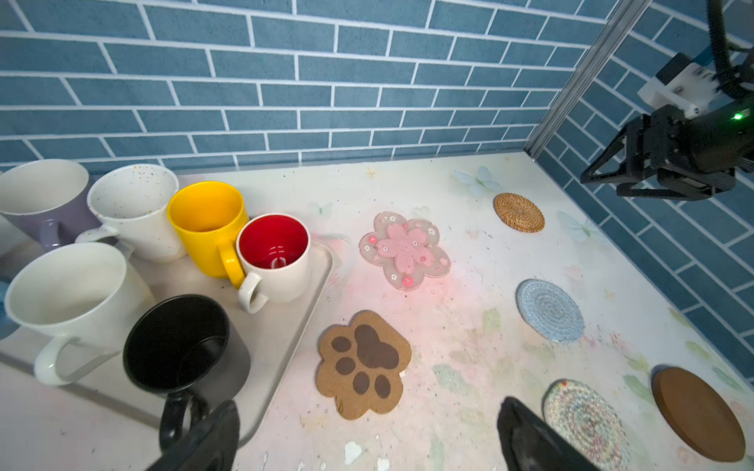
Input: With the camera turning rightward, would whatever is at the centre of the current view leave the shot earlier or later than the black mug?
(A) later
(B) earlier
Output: A
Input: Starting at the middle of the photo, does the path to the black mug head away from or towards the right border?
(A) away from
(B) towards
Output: A
